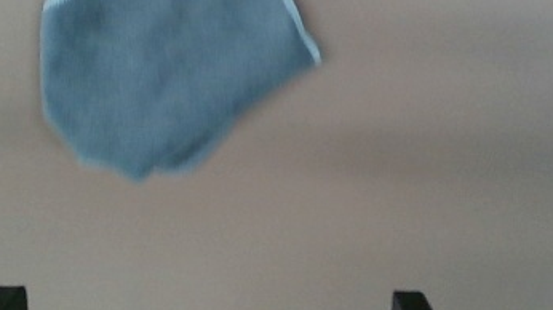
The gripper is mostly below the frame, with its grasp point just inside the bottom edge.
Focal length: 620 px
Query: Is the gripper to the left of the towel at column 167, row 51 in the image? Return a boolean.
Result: false
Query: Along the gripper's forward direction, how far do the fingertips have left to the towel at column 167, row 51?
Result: Looks like 292 mm.
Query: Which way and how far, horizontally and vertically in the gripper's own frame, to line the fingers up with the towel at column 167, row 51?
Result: Go 51 mm left and 45 mm up.
